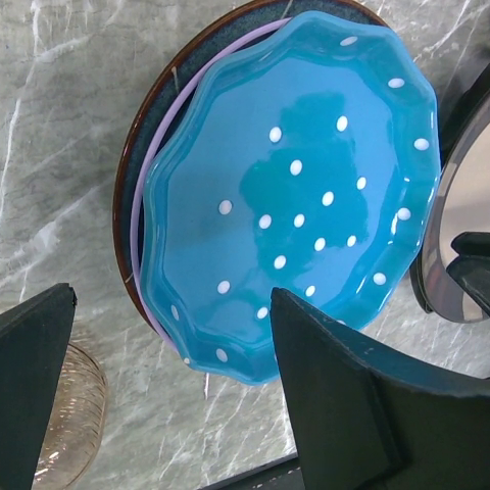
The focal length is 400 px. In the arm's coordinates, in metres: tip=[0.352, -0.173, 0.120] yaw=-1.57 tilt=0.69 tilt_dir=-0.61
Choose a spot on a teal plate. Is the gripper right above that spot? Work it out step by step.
Teal plate: at (294, 178)
Where the gripper would land: (142, 264)
Offset right in the picture ≈ 0.091 m
Offset up in the picture ≈ 0.031 m
Picture right, in the arm's axes = (cos(yaw), sin(yaw)) = (cos(-1.57), sin(-1.57)) = (0.001, -1.000)
Picture up, in the arm's axes = (-sin(yaw), cos(yaw)) = (1.000, 0.001)
Move = offset right × picture right + offset up × picture up = 0.091 × (0.001, -1.000) + 0.031 × (1.000, 0.001) = (0.031, -0.091) m
Goal = tip + move = (0.352, -0.173) + (0.031, -0.091) = (0.383, -0.264) m
Distance to move = √(0.031² + (-0.091)²) = 0.096 m
Lined up (within 0.02 m)? 0.096 ≥ 0.02, so no
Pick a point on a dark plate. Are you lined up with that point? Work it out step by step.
Dark plate: at (255, 14)
Where the gripper would land: (142, 264)
Offset right in the picture ≈ 0.059 m
Offset up in the picture ≈ 0.106 m
Picture right, in the arm's axes = (cos(yaw), sin(yaw)) = (cos(-1.57), sin(-1.57)) = (0.001, -1.000)
Picture up, in the arm's axes = (-sin(yaw), cos(yaw)) = (1.000, 0.001)
Move = offset right × picture right + offset up × picture up = 0.059 × (0.001, -1.000) + 0.106 × (1.000, 0.001) = (0.106, -0.059) m
Goal = tip + move = (0.352, -0.173) + (0.106, -0.059) = (0.458, -0.232) m
Distance to move = √(0.106² + (-0.059)²) = 0.121 m
Lined up (within 0.02 m)? 0.121 ≥ 0.02, so no
